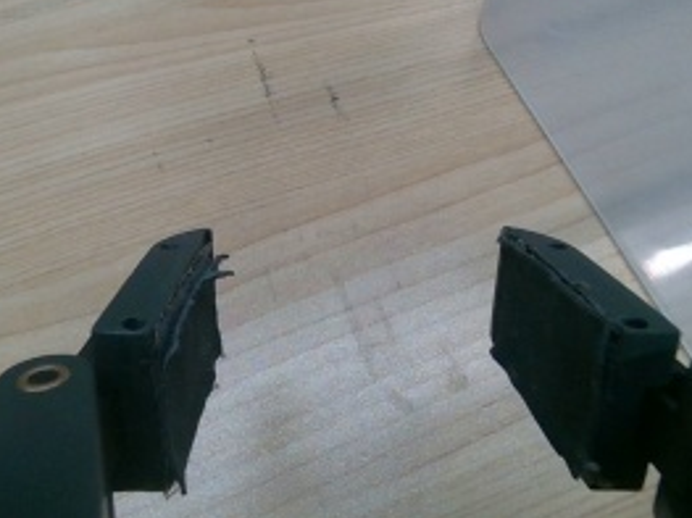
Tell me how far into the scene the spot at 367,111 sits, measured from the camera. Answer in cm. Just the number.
19.5
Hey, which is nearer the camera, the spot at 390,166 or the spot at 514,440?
spot at 514,440
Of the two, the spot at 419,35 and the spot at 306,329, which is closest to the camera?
spot at 306,329
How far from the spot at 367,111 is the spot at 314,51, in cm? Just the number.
3.4
